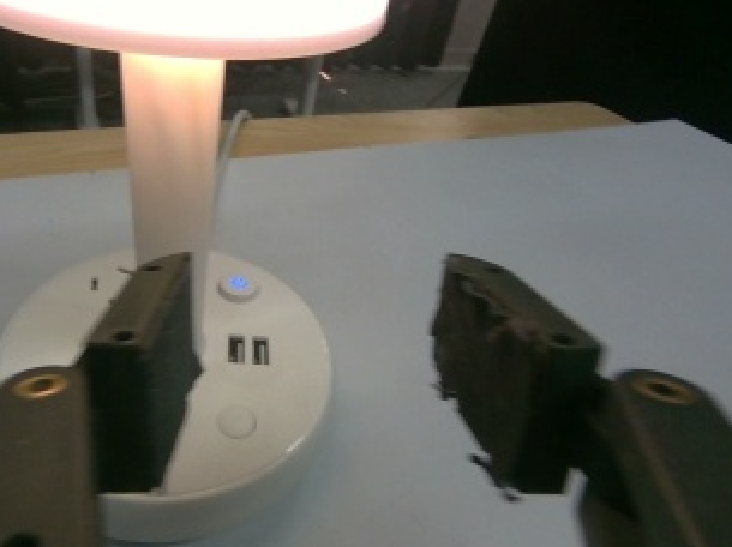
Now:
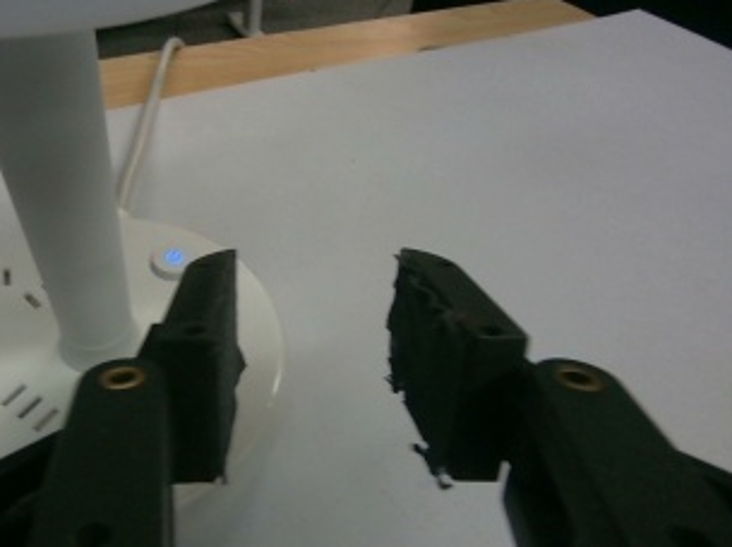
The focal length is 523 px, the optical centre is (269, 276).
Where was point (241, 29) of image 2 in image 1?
[295, 114]
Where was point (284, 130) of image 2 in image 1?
[338, 194]
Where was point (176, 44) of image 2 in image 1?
[244, 116]
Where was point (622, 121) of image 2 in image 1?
[658, 214]
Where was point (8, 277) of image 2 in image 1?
[96, 284]
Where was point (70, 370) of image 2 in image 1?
hidden
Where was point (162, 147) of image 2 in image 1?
[228, 198]
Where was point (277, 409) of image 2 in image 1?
[319, 431]
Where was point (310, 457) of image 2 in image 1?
[348, 477]
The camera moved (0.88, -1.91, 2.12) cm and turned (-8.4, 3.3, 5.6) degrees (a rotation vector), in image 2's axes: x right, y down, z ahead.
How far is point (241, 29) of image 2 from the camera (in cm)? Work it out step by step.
In image 1: (295, 114)
Lens distortion: small
With the camera's turn undone = (295, 114) rotated by (8.4, -3.3, -5.6) degrees = (245, 25)
Parallax in x = 245 − 241 = 4 px, too small to triangulate
Estimated depth ≈ 156.7 cm
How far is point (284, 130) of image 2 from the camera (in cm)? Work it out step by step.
In image 1: (338, 194)
Lens distortion: small
With the camera's turn undone = (338, 194) rotated by (8.4, -3.3, -5.6) degrees = (297, 109)
Parallax in y = 109 − 130 = -21 px
Pixels from centre = 109 − 276 = -167 px
Depth = (focal length × move down − pixels from centre × move ahead) ÷ parallax = (523 × (-1.91) − (-167) × 2.12) ÷ (-21) = (-998.93 − (-354.04)) ÷ (-21) = -644.89 ÷ (-21) = 30.7 cm
